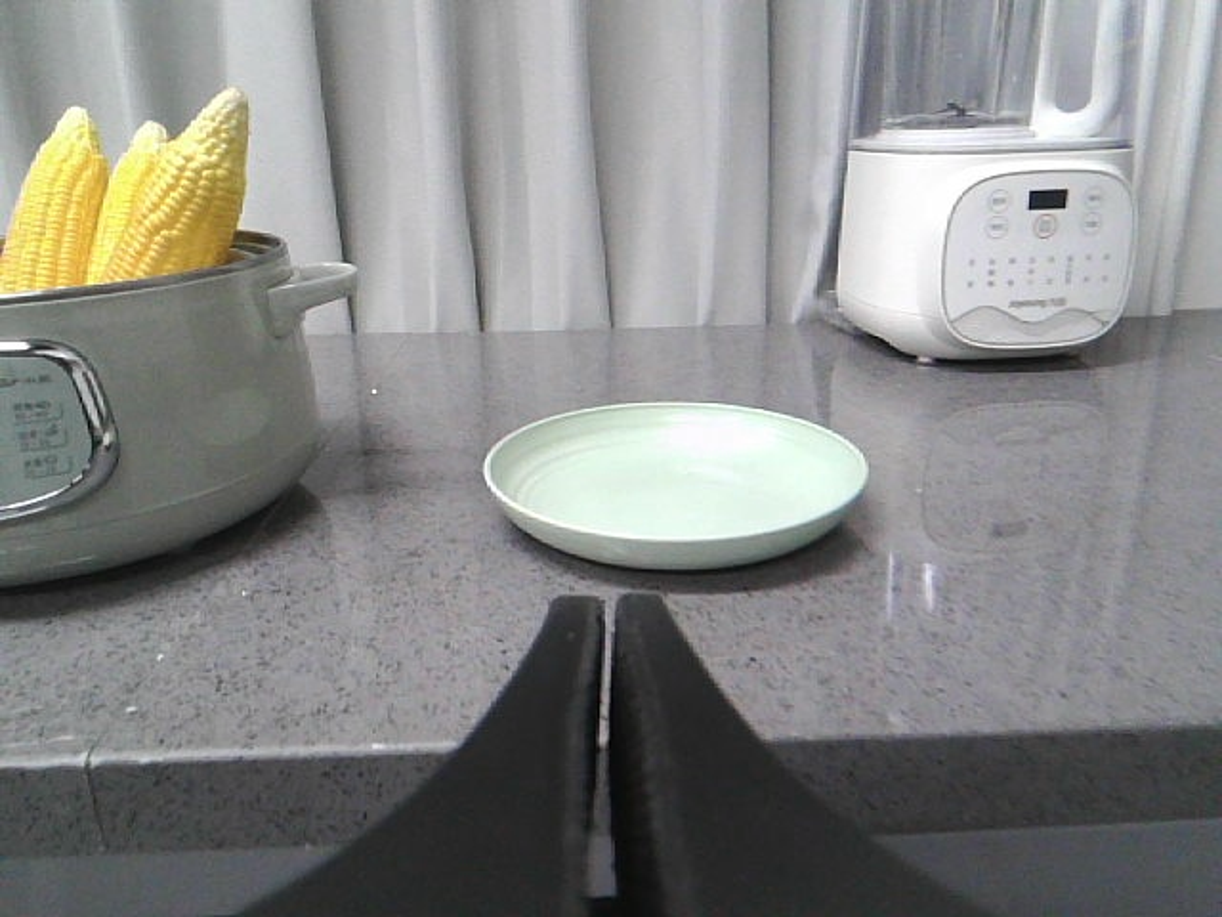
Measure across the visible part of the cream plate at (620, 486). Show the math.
Physical size ≈ 18.4 cm
Edge pixels: (489, 486), (863, 486)
Size in pixels = 863 - 489 = 374 px
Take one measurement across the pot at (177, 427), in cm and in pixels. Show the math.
Physical size ≈ 11.9 cm
Edge pixels: (138, 281), (206, 533)
Size in pixels = √((206 - 138)² + (533 - 281)²) = 261 px
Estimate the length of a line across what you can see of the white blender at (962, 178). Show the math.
Physical size ≈ 21.2 cm
Edge pixels: (846, 176), (1129, 181)
Size in pixels = √((1129 - 846)² + (181 - 176)²) = 283 px
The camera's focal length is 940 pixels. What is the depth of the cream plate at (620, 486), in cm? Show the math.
Depth = focal length × physical size / size in pixels = 940 × 18.4 / 374 = 46.2 cm
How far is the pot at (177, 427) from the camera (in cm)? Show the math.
Depth = focal length × physical size / size in pixels = 940 × 11.9 / 261 = 42.9 cm
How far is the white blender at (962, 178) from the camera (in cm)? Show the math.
Depth = focal length × physical size / size in pixels = 940 × 21.2 / 283 = 70.4 cm
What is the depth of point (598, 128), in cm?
86.7
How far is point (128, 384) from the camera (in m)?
0.40
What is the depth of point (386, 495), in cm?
52.8
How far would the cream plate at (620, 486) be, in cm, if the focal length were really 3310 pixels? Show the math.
Depth = focal length × physical size / size in pixels = 3310 × 18.4 / 374 = 162.8 cm
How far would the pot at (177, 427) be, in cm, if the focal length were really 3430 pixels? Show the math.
Depth = focal length × physical size / size in pixels = 3430 × 11.9 / 261 = 156.4 cm
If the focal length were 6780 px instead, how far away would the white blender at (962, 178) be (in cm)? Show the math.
Depth = focal length × physical size / size in pixels = 6780 × 21.2 / 283 = 507.9 cm
